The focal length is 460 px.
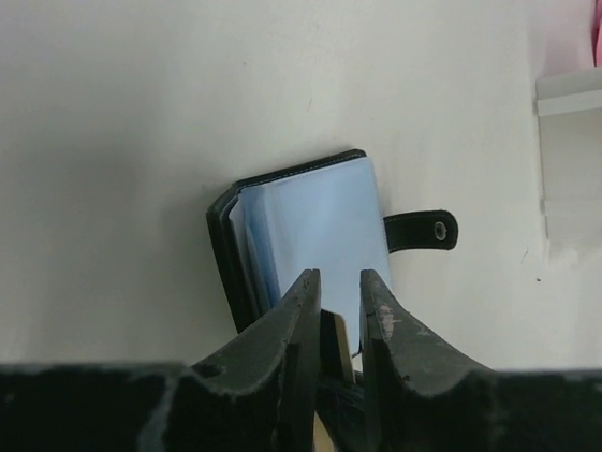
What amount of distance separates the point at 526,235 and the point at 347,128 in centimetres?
22.7

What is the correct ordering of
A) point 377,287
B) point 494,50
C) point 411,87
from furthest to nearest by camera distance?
1. point 494,50
2. point 411,87
3. point 377,287

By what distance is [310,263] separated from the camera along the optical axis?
0.676 feet

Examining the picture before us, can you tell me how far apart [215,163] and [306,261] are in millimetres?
56

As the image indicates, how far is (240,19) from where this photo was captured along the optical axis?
199 mm

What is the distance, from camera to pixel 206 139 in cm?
19.0

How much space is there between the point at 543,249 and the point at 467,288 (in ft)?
0.448

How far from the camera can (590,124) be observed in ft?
1.170

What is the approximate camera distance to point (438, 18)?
29.3cm

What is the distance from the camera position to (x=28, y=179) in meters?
0.151

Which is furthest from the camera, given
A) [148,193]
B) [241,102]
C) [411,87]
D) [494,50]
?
[494,50]

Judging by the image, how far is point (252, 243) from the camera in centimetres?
19.0

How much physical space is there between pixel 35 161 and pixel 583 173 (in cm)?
38.8

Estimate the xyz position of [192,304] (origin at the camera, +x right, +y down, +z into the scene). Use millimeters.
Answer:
(-42, 31, 187)

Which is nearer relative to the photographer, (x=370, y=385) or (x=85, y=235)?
(x=370, y=385)

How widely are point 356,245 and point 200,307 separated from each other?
7.7 centimetres

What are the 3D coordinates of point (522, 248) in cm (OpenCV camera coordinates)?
(18.8, 1.9, 37.6)

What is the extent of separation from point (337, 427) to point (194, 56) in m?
0.150

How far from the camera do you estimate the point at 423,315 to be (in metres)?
0.285

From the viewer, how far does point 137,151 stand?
0.566 ft

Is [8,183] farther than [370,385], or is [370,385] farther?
[8,183]

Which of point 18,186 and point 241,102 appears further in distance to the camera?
point 241,102

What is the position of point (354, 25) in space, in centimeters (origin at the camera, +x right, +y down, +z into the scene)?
(2.9, -10.7, 24.3)
